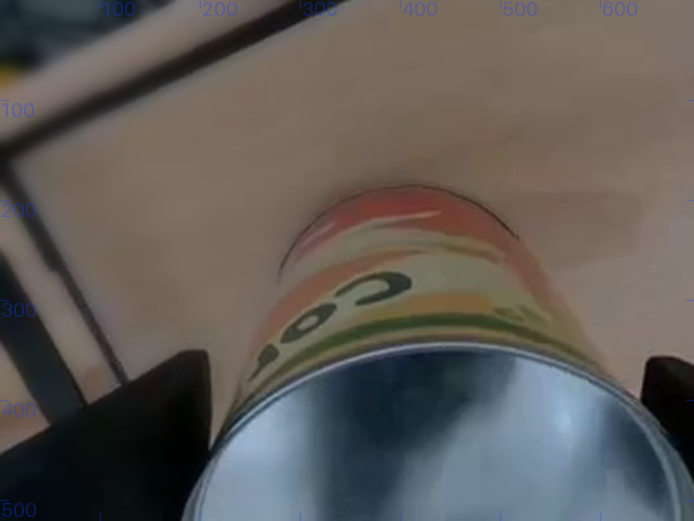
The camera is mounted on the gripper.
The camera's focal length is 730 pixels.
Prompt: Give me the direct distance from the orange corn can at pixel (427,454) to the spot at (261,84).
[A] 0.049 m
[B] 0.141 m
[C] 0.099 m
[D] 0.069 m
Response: C

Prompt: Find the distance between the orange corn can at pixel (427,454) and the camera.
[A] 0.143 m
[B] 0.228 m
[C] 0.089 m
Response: C

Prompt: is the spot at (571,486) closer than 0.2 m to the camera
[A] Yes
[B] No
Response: A

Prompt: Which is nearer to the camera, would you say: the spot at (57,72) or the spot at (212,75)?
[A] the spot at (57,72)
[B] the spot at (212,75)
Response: B

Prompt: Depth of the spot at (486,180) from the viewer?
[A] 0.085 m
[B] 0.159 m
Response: B

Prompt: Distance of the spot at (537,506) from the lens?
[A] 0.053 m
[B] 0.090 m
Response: B

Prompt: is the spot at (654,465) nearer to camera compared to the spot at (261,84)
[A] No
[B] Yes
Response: B

